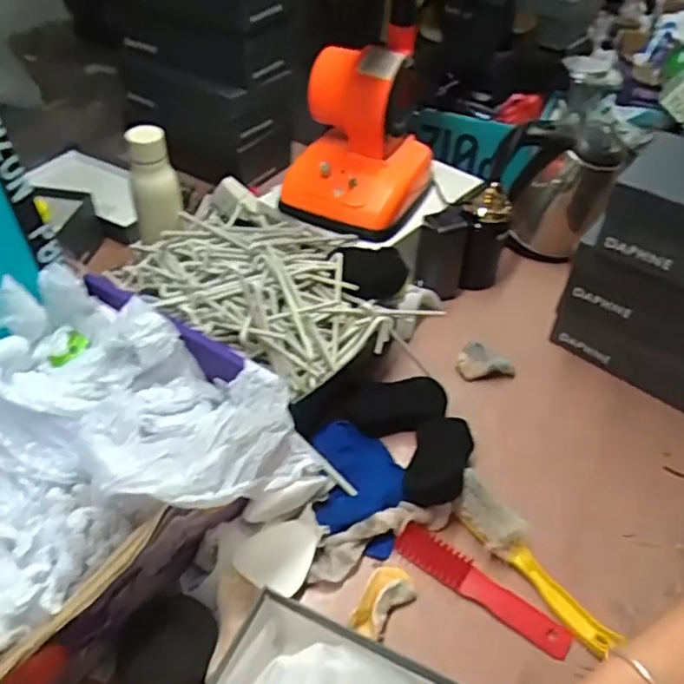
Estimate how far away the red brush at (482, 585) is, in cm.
63.5
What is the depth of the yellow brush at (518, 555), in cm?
64.8
